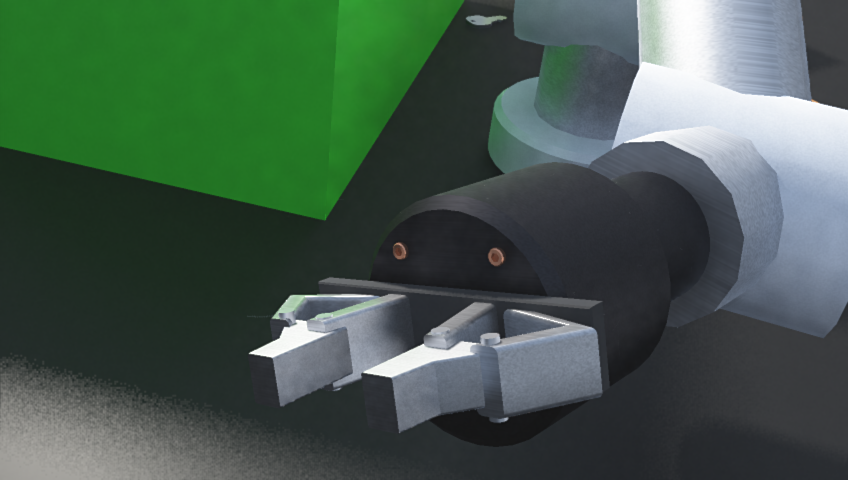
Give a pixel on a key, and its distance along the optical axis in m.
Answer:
(483,21), 0.833 m

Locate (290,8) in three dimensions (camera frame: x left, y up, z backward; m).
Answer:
(0.066, 0.115, -0.504)

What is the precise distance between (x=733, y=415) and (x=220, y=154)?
29.9 centimetres

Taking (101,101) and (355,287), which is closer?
(355,287)

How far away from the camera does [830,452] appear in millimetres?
454

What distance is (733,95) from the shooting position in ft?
1.301

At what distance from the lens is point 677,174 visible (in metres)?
0.356

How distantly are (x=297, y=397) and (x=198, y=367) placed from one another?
208 mm

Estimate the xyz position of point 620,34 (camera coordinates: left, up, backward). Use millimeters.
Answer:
(-108, 113, -561)

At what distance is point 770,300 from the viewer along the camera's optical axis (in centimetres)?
39.0

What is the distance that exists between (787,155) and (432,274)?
0.541 ft

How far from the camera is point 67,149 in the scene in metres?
0.584

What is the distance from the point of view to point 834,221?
1.209 feet

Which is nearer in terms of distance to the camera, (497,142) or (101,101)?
(101,101)

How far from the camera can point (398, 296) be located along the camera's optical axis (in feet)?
0.935

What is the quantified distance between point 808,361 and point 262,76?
31.2 cm

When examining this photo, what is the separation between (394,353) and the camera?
0.283 meters

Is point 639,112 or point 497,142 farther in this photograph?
point 497,142
